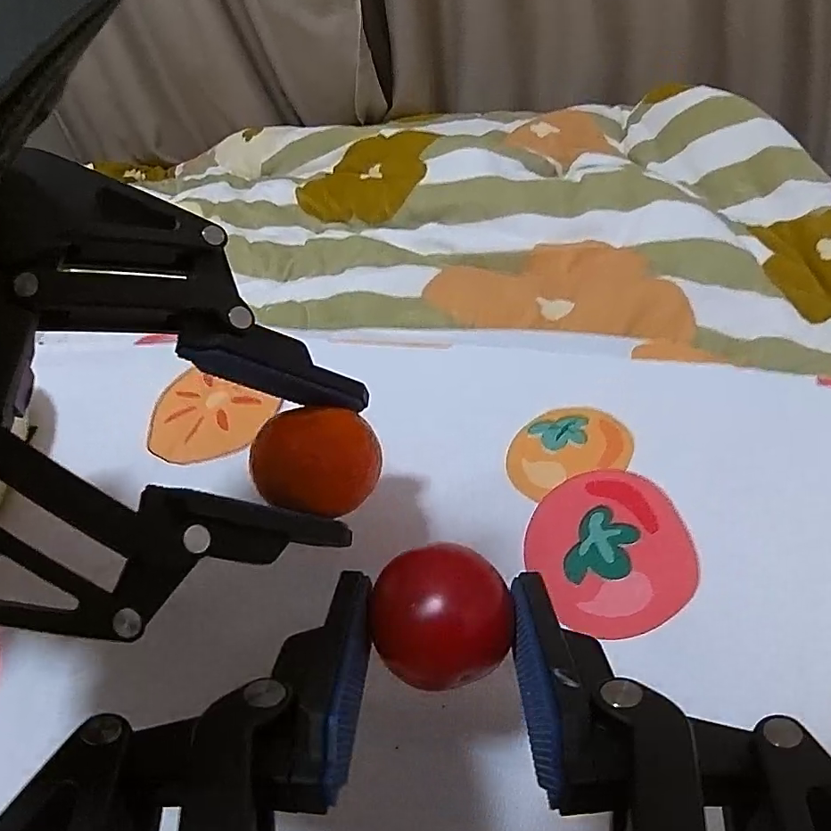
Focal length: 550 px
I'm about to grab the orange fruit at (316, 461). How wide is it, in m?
0.039
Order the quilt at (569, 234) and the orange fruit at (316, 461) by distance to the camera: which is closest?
orange fruit
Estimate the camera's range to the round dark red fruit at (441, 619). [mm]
103
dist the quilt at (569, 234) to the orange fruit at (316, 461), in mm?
556
